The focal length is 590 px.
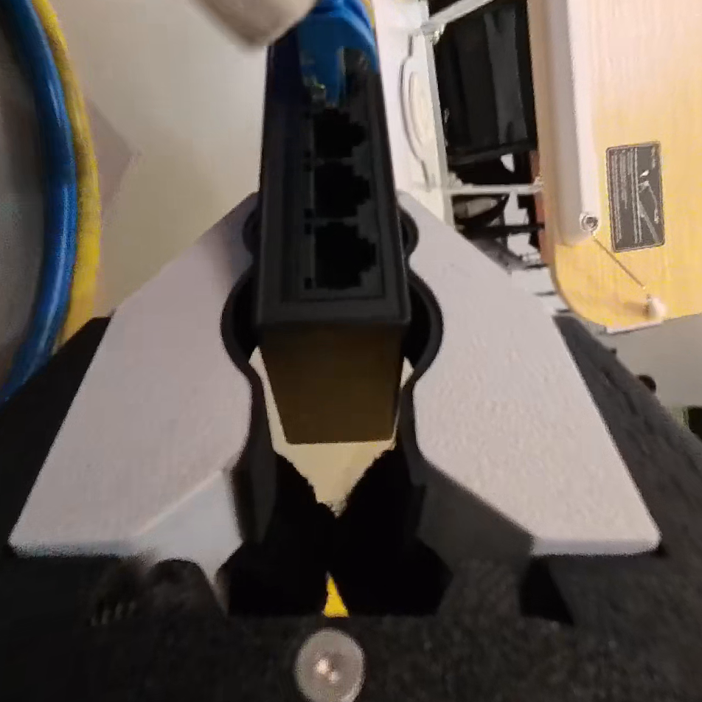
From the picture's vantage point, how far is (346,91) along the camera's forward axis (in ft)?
0.36

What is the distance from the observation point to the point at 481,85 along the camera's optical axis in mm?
1693

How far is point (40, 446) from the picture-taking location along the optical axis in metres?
0.07

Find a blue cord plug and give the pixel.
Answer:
(324, 40)

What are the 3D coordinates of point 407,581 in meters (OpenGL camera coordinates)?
(0.013, -0.052, -0.152)

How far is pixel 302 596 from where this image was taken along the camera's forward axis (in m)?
0.20

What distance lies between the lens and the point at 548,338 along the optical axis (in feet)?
0.30

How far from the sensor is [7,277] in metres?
0.13

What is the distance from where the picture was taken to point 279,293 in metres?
0.09

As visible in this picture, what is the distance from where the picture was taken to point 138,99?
0.17m

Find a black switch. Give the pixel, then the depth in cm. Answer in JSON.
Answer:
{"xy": [324, 285], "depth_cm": 9.7}

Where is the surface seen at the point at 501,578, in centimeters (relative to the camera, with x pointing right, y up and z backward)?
(1.5, -2.2, -6.4)
